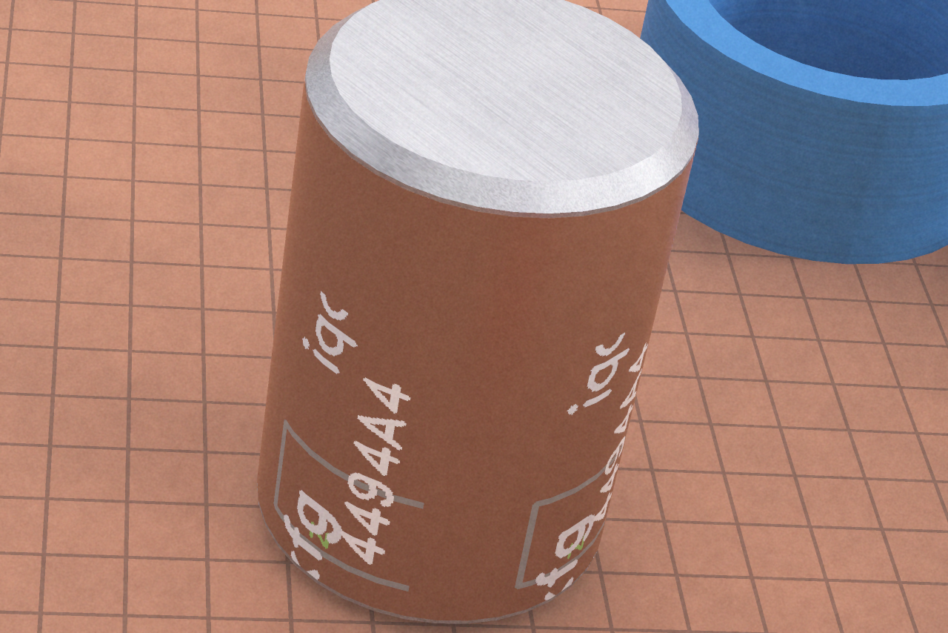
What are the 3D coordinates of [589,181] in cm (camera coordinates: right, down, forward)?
(2.0, -2.4, 42.0)

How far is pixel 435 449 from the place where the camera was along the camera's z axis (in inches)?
17.70

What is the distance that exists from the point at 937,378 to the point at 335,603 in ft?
0.558

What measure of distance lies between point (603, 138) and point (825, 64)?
252mm

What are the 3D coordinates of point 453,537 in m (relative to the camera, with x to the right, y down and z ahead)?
(-0.004, 0.043, 0.463)

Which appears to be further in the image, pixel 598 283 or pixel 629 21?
pixel 629 21

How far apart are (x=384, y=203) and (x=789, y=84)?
182 millimetres

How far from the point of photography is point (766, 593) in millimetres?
504

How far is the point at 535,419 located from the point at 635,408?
4.02 inches

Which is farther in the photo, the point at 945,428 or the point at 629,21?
the point at 629,21

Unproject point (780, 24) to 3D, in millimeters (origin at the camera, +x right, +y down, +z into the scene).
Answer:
(85, -81, 661)

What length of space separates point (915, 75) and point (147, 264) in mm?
224

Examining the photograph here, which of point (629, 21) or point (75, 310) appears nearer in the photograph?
point (75, 310)

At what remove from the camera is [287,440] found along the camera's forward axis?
0.472 meters

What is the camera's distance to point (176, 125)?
0.609m

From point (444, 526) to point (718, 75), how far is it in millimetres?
172

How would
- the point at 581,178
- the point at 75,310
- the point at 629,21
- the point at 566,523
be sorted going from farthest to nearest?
the point at 629,21 > the point at 75,310 > the point at 566,523 > the point at 581,178

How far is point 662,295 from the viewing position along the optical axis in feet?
1.909

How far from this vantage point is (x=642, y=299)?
44.7cm

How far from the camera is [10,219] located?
22.37 inches

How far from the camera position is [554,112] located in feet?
1.427

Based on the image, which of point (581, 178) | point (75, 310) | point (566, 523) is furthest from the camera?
point (75, 310)

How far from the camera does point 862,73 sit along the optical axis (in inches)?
26.18
